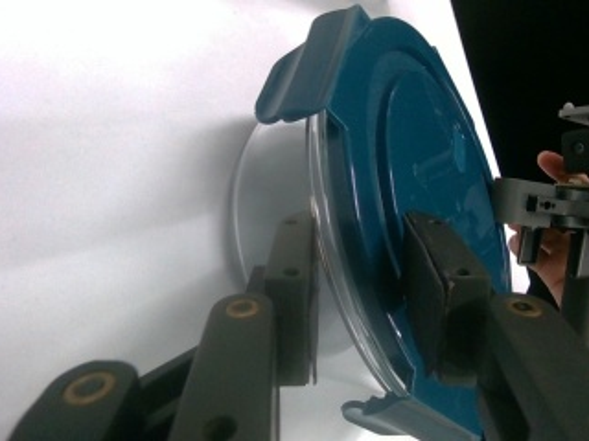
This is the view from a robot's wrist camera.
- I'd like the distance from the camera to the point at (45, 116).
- 115 millimetres.
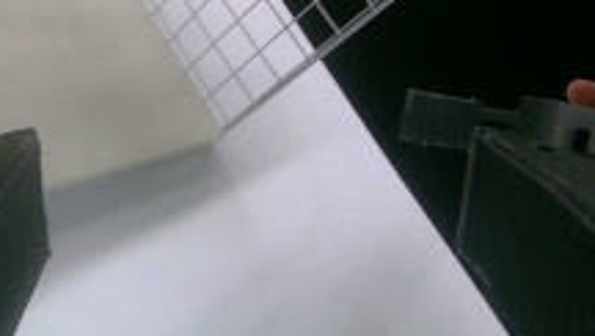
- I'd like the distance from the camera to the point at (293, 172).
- 487 millimetres.
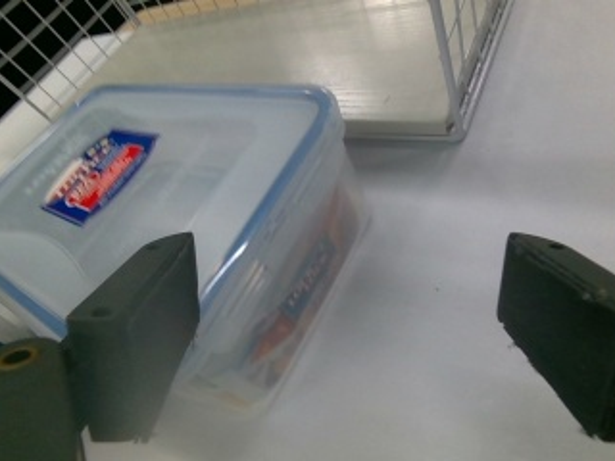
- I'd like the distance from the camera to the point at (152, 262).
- 82 millimetres.
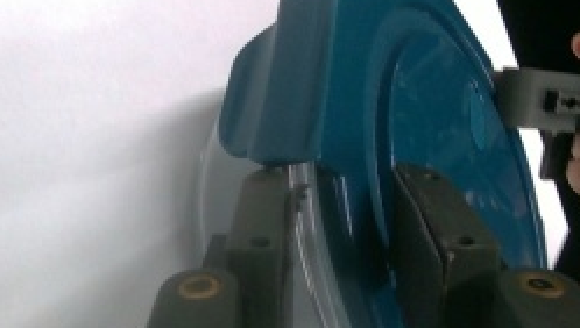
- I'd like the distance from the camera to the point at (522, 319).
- 62 millimetres.
